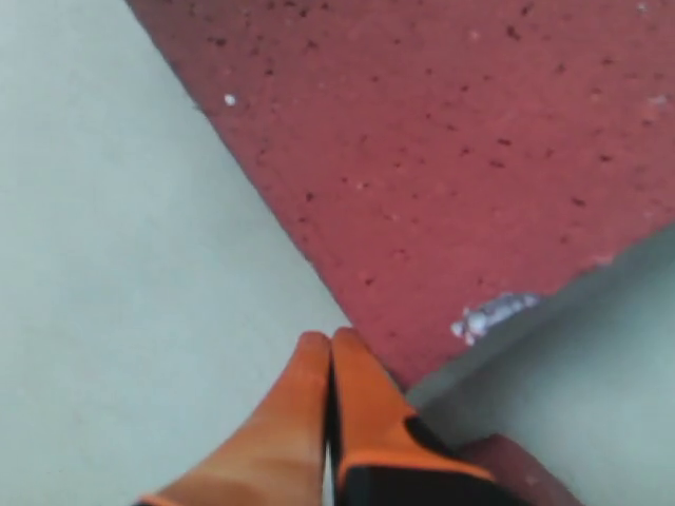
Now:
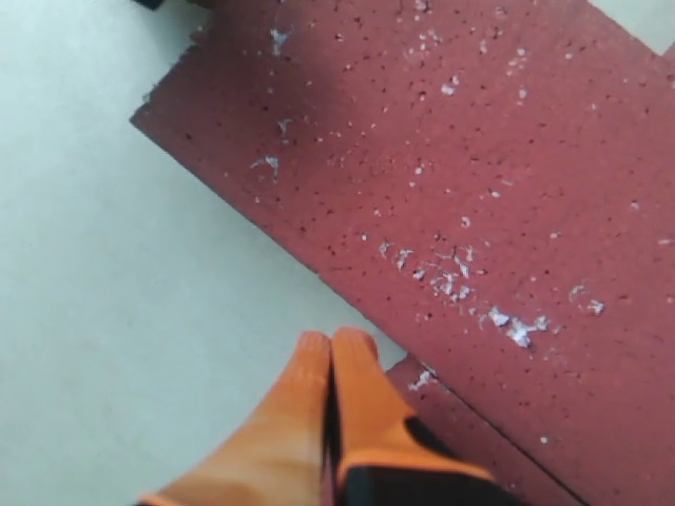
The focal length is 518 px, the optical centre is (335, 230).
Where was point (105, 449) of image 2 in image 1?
[70, 471]
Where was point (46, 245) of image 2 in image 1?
[22, 196]
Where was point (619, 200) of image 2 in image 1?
out of view
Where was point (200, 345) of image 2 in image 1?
[205, 364]
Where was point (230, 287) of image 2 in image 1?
[254, 294]
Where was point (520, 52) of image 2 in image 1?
out of view
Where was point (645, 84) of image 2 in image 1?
out of view
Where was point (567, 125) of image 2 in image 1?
out of view
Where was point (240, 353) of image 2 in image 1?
[256, 385]
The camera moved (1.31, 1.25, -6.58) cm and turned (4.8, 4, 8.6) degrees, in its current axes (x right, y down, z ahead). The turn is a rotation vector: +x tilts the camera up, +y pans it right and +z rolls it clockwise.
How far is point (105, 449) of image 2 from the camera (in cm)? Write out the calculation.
Same point in image 1: (70, 471)
Lens distortion: small
Without the rotation = (70, 471) rotated by (-4.8, -4, -8.6) degrees = (55, 580)
Parallax in y = 580 - 449 = 131 px
Pixels from centre = 580 - 230 = 350 px
Depth = (focal length * move down - pixels from centre * move ahead) / parallax = (518 * 1.25 - 350 * (-6.58)) / 131 = (647.5 - (-2303)) / 131 = 2950.5 / 131 = 22.5 cm
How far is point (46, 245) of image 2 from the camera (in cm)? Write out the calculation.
Same point in image 1: (22, 196)
Lens distortion: small
Without the rotation = (22, 196) rotated by (-4.8, -4, -8.6) degrees = (-29, 291)
Parallax in x = -29 - 46 = -75 px
Pixels from centre = -29 - 335 = -364 px
Depth = (focal length * move right - pixels from centre * move ahead) / parallax = (518 * 1.31 - (-364) * (-6.58)) / (-75) = (678.58 - 2395.12) / (-75) = -1716.54 / (-75) = 22.9 cm
